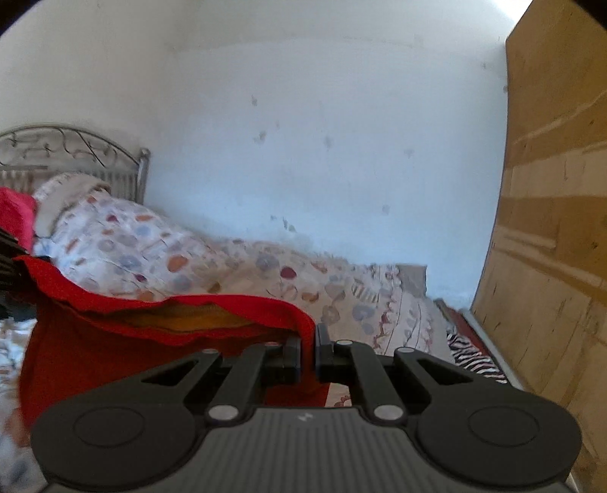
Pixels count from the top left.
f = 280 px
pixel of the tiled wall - no tiled wall in this image
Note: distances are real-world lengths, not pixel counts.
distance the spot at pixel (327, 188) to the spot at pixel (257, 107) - 0.68 m
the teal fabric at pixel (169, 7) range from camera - not in frame
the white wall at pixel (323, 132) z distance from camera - 1.44 m
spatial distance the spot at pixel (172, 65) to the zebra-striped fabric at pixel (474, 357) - 2.53 m
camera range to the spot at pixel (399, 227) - 1.43 m
